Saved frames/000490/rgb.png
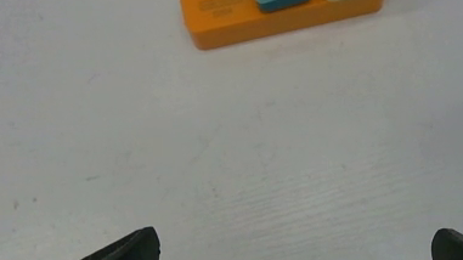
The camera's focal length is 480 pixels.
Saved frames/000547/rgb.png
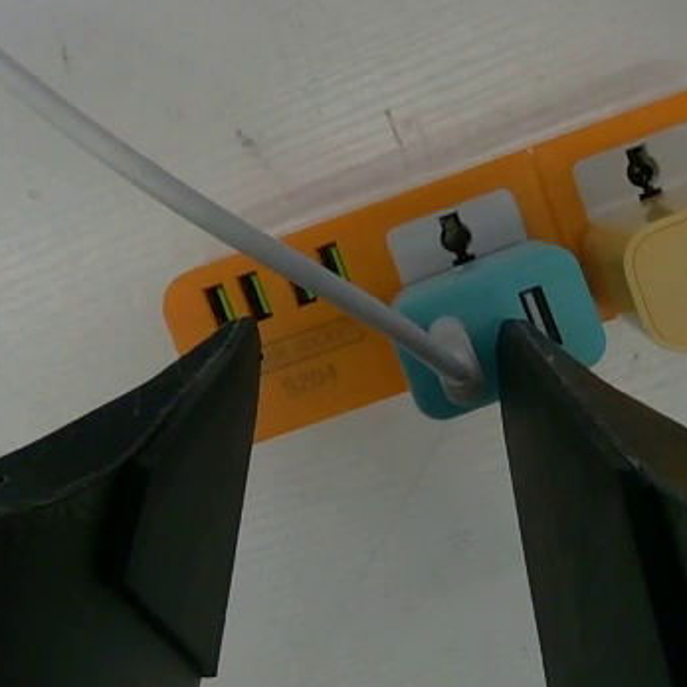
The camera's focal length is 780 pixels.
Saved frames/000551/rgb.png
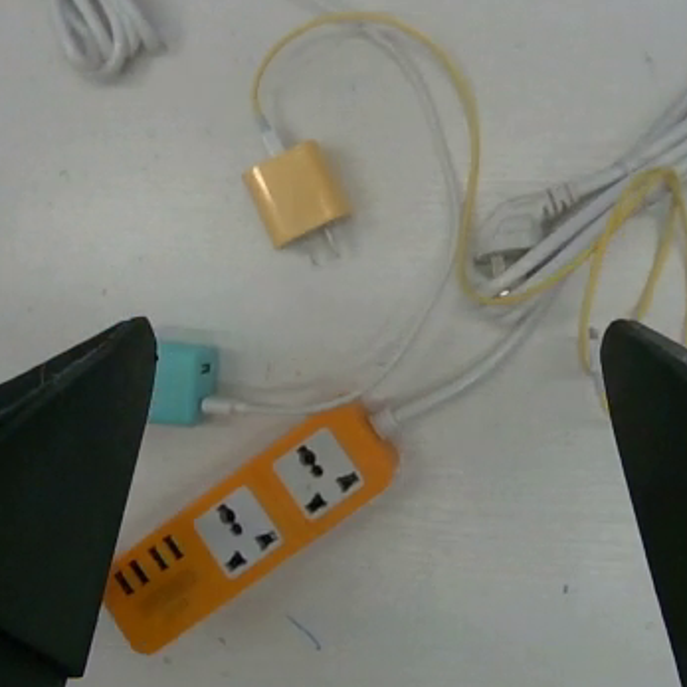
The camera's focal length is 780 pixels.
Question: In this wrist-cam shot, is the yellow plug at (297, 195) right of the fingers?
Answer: No.

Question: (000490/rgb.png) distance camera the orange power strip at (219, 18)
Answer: 14.1 inches.

